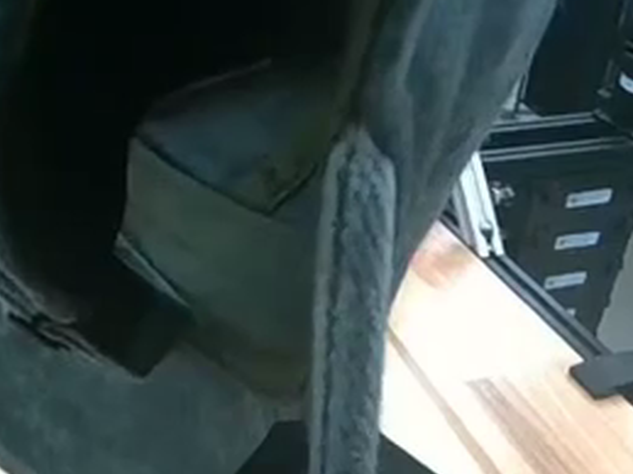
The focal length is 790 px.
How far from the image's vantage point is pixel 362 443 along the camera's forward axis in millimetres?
70

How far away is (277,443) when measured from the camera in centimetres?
9.5

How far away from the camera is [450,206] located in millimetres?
628

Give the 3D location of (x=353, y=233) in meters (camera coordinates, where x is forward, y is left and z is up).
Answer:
(0.068, -0.003, 0.000)

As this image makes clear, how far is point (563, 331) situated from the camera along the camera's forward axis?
502 millimetres

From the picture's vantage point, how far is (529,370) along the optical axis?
465 millimetres

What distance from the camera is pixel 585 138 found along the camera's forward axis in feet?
2.383

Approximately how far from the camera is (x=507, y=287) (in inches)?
21.49

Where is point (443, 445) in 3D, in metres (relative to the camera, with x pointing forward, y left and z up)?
(0.404, -0.065, -0.108)

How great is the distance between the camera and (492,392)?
17.52 inches

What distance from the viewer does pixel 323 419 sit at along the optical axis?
7.0 cm
